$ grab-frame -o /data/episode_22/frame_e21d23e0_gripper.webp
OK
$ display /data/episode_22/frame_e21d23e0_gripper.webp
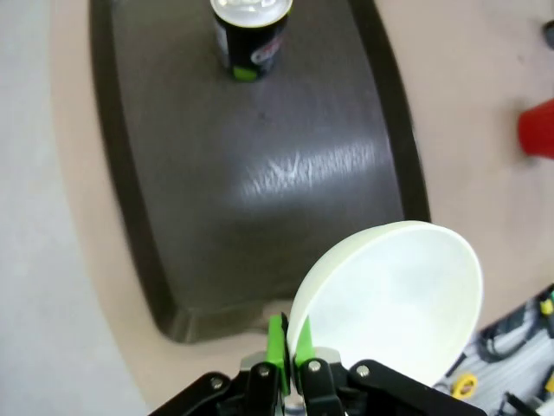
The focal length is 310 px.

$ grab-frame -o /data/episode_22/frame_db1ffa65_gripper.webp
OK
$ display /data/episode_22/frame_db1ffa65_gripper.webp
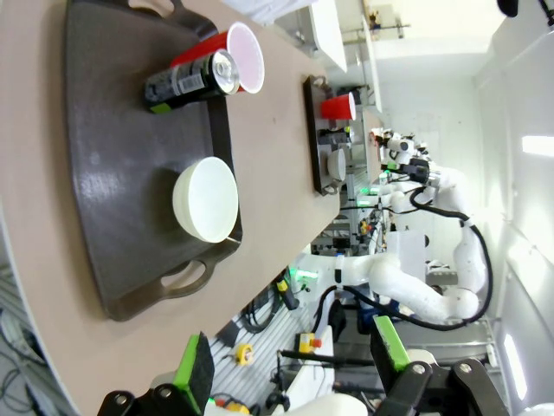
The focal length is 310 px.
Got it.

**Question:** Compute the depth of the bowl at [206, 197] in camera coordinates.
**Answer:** I'd estimate 39 cm.

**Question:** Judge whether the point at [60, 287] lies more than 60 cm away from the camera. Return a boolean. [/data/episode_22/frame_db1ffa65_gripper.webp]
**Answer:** False

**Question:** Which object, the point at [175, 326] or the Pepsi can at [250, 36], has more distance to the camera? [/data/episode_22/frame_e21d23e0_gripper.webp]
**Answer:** The point at [175, 326] is the more distant one.

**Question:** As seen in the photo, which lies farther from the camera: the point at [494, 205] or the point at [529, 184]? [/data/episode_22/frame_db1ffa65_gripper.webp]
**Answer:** It would be the point at [494, 205].

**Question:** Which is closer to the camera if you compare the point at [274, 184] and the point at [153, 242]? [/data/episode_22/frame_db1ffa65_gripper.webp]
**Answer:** Should be the point at [153, 242].

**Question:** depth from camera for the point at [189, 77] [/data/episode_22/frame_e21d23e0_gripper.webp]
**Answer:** 26 cm from the camera.

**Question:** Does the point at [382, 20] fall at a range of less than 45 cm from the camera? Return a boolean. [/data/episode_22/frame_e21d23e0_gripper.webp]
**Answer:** True

